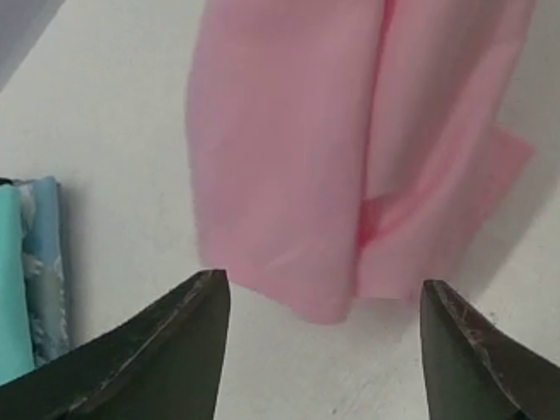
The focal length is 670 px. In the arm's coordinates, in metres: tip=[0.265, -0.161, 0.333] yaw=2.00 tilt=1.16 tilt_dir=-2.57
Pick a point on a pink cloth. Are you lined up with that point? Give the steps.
Pink cloth: at (352, 116)
Going straight down, the gripper lands at: (480, 356)
Offset right in the image ≈ -0.041 m
Offset up in the image ≈ 0.110 m
Image right, in the arm's axes = (cos(yaw), sin(yaw)) = (cos(2.00), sin(2.00)) = (-0.416, 0.909)
Image up, in the arm's axes = (-sin(yaw), cos(yaw)) = (-0.909, -0.416)
Move = offset right * image right + offset up * image up = -0.041 * (-0.416, 0.909) + 0.110 * (-0.909, -0.416) = (-0.083, -0.083) m
Goal = tip + move = (0.265, -0.161) + (-0.083, -0.083) = (0.182, -0.244) m
Distance to move = sqrt((-0.083)^2 + (-0.083)^2) = 0.117 m
Lined up (within 0.02 m)? 0.117 >= 0.02, so no
